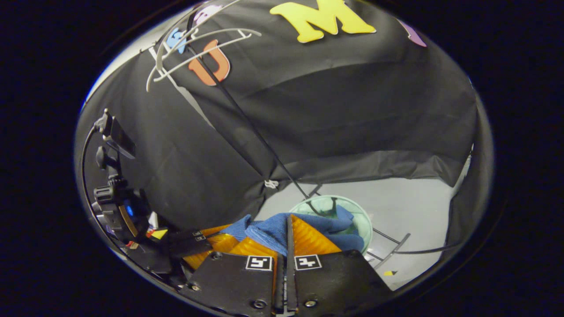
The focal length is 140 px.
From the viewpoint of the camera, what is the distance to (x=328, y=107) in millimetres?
564

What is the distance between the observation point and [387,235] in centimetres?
48.9

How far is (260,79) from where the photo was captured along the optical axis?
52.1cm

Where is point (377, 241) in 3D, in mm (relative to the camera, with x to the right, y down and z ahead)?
(491, 471, 501)

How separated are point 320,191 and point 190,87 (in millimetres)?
1137

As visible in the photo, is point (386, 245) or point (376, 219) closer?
point (386, 245)

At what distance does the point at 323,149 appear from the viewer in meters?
0.79

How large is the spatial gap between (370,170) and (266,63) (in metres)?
0.91

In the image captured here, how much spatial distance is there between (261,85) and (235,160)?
0.53m

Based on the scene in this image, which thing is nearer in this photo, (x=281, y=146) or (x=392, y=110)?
(x=392, y=110)

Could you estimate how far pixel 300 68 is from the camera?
449 mm

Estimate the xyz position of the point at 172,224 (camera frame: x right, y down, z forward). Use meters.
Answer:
(-0.878, 0.564, 0.748)

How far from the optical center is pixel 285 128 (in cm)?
72.9

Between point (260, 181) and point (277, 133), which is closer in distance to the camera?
point (277, 133)

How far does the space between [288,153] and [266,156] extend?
139 mm

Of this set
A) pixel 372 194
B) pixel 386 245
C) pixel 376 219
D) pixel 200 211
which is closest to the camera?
pixel 386 245

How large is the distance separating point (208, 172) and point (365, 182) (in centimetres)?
109.8

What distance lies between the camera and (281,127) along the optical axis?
0.72m

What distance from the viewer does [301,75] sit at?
0.47 meters

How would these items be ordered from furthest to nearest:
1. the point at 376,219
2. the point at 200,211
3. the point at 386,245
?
the point at 200,211 → the point at 376,219 → the point at 386,245

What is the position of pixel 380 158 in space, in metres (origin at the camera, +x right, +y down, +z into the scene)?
(0.612, -0.026, 0.745)

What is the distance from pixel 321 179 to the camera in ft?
3.23

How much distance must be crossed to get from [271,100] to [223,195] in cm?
91.3
